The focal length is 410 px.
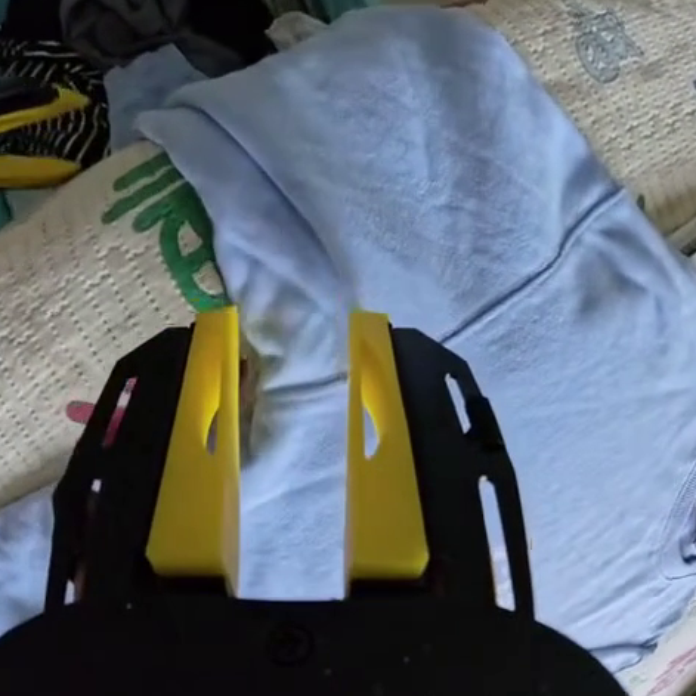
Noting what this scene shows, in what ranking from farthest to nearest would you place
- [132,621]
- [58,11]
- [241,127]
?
[58,11]
[241,127]
[132,621]

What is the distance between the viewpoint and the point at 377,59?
0.169 meters

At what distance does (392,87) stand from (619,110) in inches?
5.58

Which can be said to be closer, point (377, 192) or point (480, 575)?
point (480, 575)

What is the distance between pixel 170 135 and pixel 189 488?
0.170 m

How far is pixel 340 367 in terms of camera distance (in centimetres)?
20.0

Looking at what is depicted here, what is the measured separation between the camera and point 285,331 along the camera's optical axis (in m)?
0.190

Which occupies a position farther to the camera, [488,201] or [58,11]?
[58,11]

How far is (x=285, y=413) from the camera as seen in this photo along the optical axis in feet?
0.674

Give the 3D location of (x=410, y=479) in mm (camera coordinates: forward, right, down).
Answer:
(75, 12, 24)

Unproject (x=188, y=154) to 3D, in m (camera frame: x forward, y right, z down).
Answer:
(0.168, -0.072, -0.089)

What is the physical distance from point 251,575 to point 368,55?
1.006ft

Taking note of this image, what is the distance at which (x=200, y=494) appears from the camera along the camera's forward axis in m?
0.068

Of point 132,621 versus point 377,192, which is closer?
point 132,621

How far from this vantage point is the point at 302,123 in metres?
0.169

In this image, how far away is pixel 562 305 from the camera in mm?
196

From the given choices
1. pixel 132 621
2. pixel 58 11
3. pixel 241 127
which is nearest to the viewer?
pixel 132 621

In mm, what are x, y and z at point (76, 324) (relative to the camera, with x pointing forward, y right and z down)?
(179, -136, -11)

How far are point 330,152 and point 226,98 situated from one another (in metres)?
0.057

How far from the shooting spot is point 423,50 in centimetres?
16.8

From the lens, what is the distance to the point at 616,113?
19.0 centimetres

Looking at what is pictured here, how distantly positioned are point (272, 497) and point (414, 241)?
0.506 ft

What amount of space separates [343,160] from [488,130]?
0.070 metres
